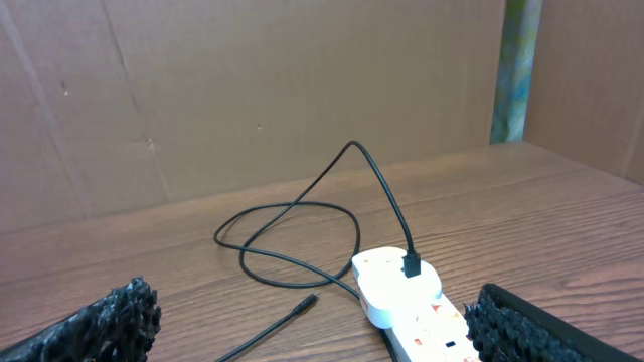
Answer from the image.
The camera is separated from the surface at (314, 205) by 21 inches.
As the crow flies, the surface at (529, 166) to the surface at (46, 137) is 32 inches.
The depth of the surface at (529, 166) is 22 inches.
